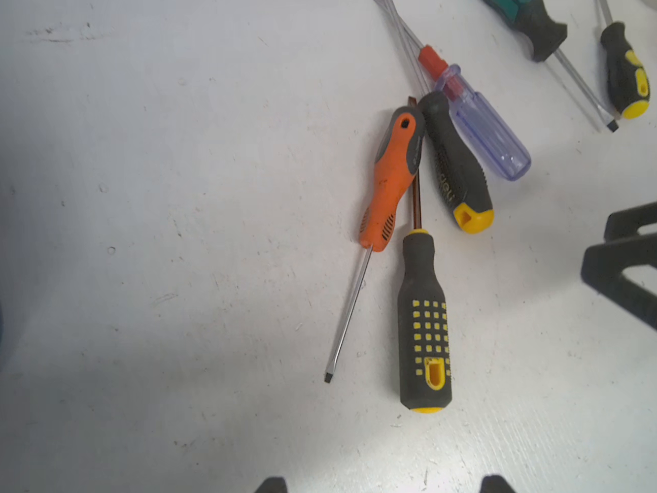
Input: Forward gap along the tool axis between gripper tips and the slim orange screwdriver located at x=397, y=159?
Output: 5.8 inches
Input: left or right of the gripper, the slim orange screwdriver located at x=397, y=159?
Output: Right
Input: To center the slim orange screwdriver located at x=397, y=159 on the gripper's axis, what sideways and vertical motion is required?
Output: Right: 0.8 inches, up: 2.4 inches
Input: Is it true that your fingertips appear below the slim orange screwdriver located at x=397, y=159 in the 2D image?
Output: Yes
